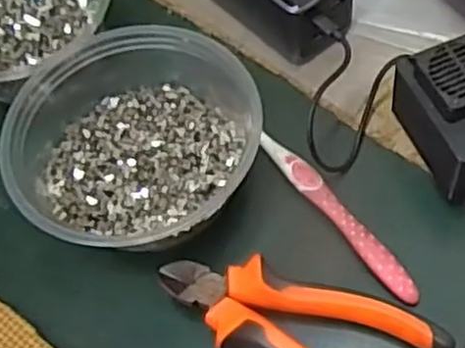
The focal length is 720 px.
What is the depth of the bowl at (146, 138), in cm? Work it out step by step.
Edges: (0, 138), (261, 138)
Actual size ~ 15.0 cm
Size in pixels = 261 - 0 = 261 px
Distance from the camera = focal length * actual size / size in pixels = 720 * 15.0 / 261 = 41.4 cm
